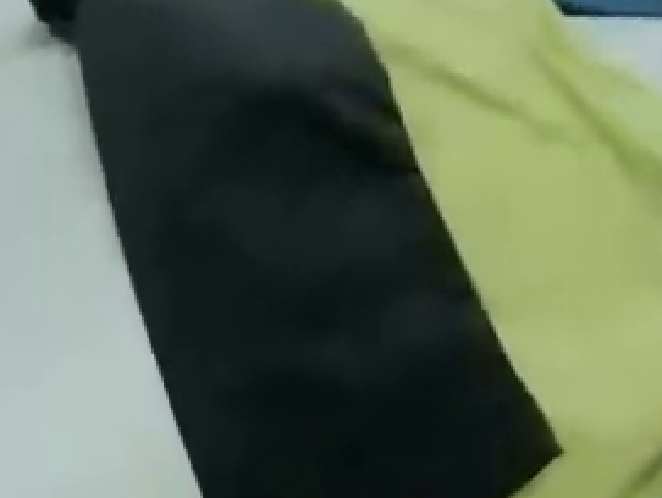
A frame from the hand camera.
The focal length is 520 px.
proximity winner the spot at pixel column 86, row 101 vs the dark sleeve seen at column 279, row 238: dark sleeve seen at column 279, row 238
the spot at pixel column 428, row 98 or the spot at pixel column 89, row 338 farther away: spot at pixel column 428, row 98
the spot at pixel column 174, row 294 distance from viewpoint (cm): 15
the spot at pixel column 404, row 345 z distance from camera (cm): 14
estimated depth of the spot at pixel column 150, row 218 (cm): 16
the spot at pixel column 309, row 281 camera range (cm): 15
